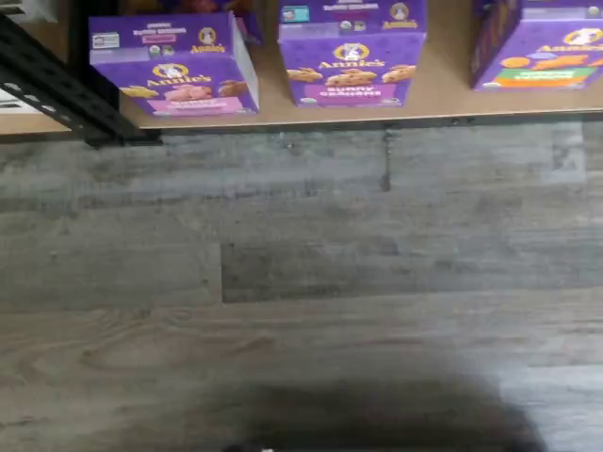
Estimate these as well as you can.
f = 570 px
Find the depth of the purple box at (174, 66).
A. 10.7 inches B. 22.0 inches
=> B
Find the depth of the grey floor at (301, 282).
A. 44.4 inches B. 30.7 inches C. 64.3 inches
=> B
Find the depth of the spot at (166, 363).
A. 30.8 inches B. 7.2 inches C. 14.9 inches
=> A
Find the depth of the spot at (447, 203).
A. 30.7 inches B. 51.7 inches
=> A
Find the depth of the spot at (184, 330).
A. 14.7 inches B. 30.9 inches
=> B
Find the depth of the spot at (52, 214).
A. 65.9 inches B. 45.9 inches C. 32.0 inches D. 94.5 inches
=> C
